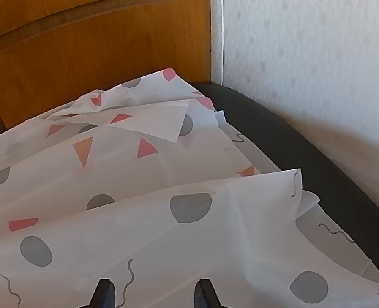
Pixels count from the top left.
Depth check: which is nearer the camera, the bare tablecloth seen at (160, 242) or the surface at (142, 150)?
bare tablecloth seen at (160, 242)
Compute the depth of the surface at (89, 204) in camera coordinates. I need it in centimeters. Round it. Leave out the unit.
25
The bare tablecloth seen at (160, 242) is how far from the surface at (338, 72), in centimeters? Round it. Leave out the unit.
30
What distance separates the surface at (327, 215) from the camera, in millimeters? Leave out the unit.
251
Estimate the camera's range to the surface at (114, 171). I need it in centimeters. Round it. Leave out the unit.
28
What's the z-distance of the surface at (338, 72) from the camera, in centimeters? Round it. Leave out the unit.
29
